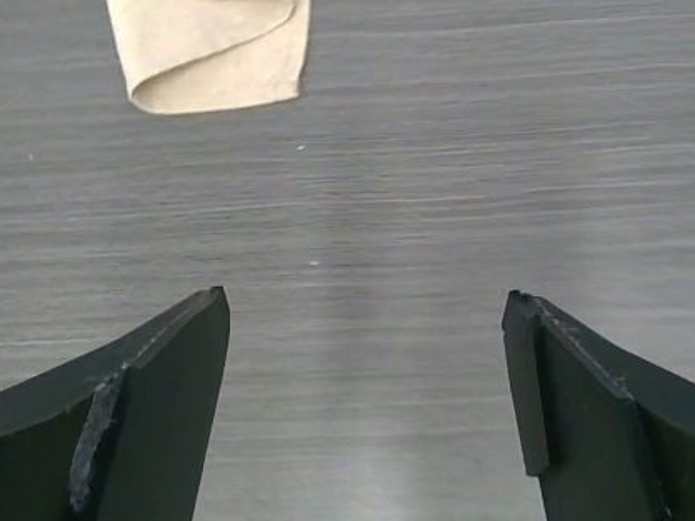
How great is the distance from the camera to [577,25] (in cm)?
34.6

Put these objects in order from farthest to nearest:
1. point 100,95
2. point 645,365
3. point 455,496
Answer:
1. point 100,95
2. point 455,496
3. point 645,365

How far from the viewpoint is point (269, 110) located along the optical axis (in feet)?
1.179

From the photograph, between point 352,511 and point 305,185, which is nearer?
point 352,511

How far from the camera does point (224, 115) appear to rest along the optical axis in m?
0.362

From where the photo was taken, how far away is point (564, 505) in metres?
0.111

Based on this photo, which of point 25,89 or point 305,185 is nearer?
point 305,185

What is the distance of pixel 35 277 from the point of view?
360mm

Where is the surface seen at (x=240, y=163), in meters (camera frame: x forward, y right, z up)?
(0.357, -0.058, 0.053)

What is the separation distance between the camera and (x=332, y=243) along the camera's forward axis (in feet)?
1.127

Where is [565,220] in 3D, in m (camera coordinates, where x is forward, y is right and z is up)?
(0.331, 0.113, 0.021)

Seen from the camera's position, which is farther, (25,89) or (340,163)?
(25,89)

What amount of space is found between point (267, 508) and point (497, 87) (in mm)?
247

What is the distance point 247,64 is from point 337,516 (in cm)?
24.3

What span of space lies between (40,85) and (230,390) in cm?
20.8

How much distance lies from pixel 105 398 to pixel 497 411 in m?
0.260

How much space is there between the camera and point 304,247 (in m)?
0.345

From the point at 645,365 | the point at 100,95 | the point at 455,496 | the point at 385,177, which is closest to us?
the point at 645,365

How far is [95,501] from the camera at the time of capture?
0.087 m

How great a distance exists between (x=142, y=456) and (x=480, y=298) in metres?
0.249

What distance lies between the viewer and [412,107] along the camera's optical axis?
350 mm

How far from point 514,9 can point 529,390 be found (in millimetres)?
279

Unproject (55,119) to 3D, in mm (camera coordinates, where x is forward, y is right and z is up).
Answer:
(374, -165, 81)
